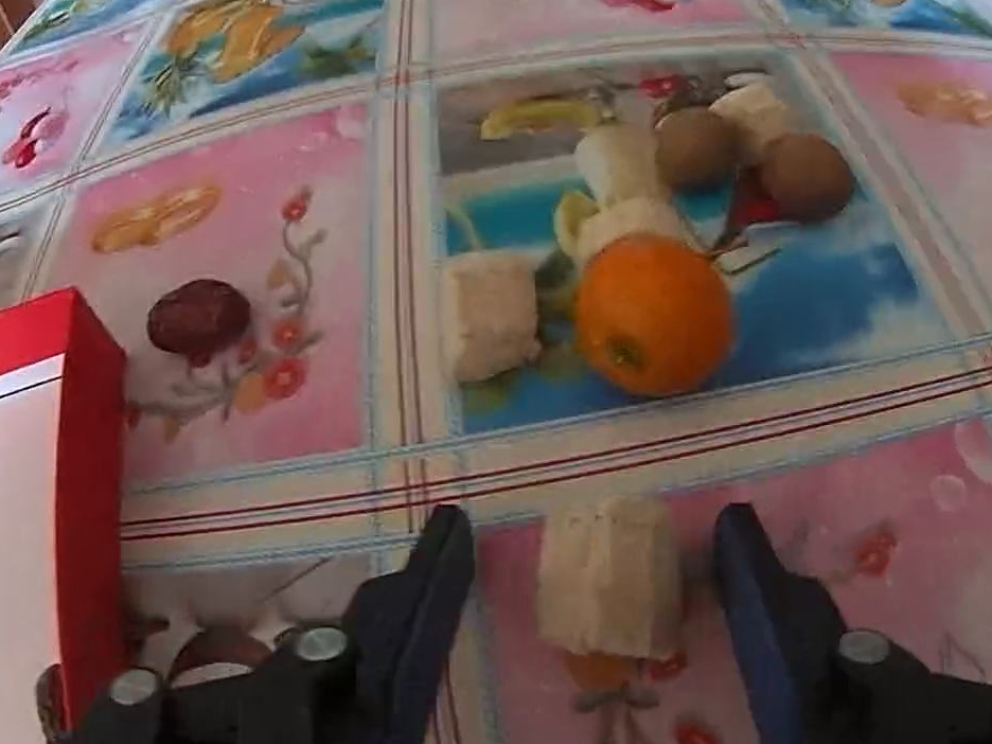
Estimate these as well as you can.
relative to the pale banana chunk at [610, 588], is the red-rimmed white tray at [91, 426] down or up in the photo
Up.

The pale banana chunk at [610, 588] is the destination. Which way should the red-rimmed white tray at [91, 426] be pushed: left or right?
Right.

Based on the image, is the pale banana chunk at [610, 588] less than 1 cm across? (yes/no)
No.

